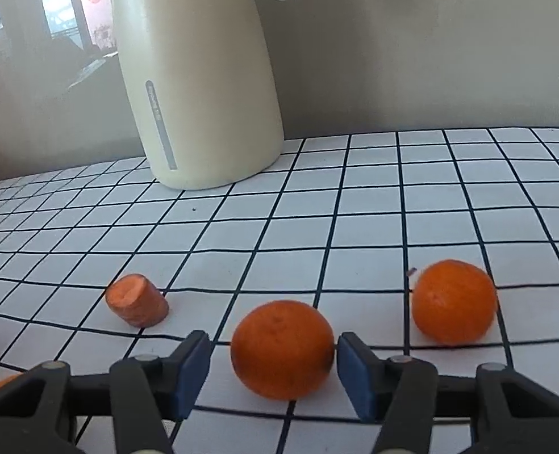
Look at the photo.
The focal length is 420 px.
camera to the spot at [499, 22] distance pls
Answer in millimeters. Approximately 350mm
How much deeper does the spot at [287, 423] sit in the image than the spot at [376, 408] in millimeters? Approximately 69mm
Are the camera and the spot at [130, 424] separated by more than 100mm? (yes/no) No
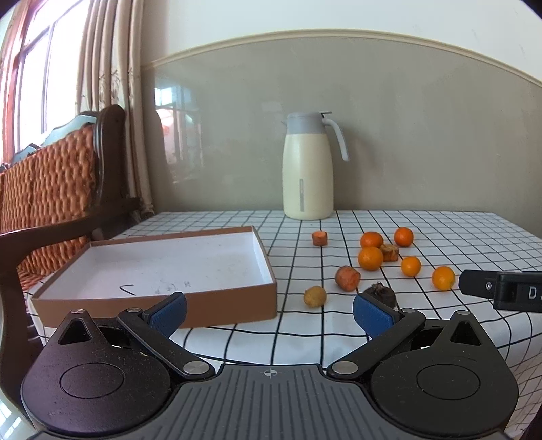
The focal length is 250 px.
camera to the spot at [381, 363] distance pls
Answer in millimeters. Approximately 60mm
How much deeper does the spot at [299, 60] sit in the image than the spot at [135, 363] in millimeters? Approximately 567mm
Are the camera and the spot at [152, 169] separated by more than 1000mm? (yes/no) No
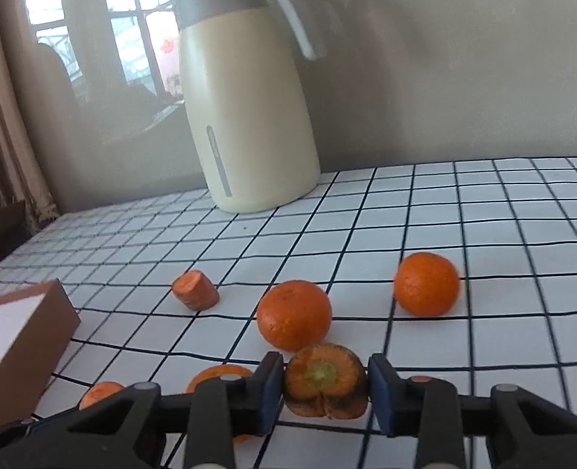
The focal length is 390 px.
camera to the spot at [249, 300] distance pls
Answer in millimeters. Approximately 283mm
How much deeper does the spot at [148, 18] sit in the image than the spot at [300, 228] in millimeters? Approximately 139mm
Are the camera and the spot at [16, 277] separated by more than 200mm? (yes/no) Yes
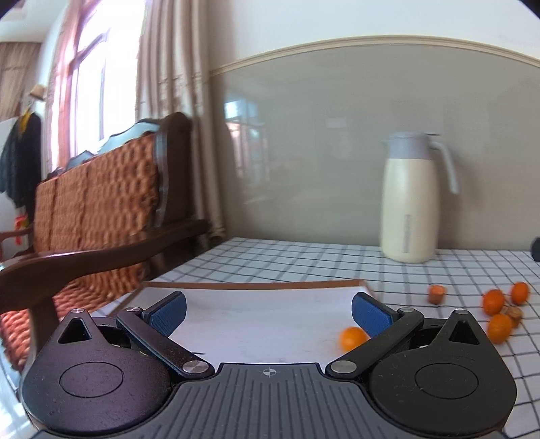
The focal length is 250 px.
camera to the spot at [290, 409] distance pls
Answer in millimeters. Approximately 46mm
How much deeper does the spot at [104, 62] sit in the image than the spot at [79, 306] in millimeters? Approximately 435mm
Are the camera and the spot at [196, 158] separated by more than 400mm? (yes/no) Yes
